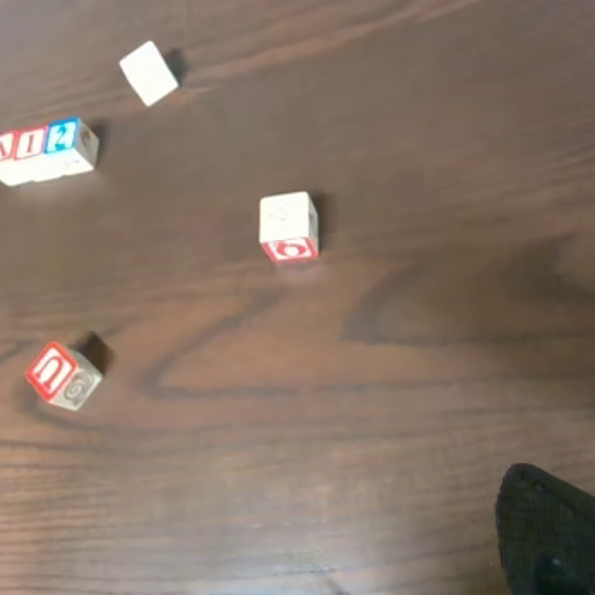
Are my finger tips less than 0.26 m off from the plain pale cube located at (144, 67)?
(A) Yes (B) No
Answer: (B)
